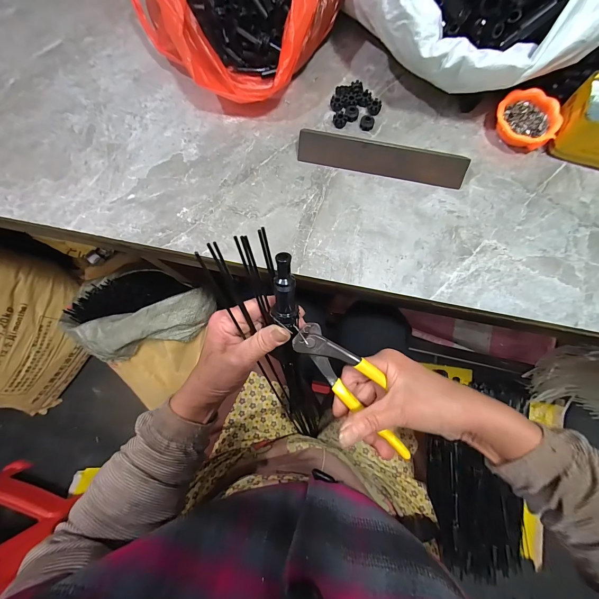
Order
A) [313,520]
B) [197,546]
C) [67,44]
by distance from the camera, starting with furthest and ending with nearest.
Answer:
[67,44], [313,520], [197,546]

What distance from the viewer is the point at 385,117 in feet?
1.394

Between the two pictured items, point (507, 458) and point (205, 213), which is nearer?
point (507, 458)

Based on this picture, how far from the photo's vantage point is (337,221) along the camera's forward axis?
39.1 cm

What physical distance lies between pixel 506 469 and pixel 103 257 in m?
0.913

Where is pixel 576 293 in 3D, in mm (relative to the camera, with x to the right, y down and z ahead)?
(338, -7, 365)

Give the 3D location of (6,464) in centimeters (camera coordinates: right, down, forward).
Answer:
(-113.2, 63.8, 115.6)

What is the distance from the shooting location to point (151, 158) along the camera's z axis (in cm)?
41.9

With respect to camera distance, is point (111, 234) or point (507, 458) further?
point (111, 234)

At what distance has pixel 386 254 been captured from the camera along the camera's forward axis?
379mm

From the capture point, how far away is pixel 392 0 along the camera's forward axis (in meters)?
0.337

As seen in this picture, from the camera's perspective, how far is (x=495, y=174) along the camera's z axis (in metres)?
0.403

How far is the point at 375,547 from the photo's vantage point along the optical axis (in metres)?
0.219

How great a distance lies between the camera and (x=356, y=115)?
420 mm

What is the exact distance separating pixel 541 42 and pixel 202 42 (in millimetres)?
406

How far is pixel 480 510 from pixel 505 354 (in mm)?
574

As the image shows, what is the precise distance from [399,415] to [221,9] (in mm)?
542

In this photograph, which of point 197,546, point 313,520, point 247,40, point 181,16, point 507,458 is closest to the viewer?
point 197,546

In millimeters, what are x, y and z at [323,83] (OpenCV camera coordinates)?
(35, -319, 442)

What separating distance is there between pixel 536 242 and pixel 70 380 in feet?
4.665

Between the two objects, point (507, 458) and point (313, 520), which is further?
point (507, 458)

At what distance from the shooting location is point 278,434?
0.479 m

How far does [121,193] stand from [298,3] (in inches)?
12.69
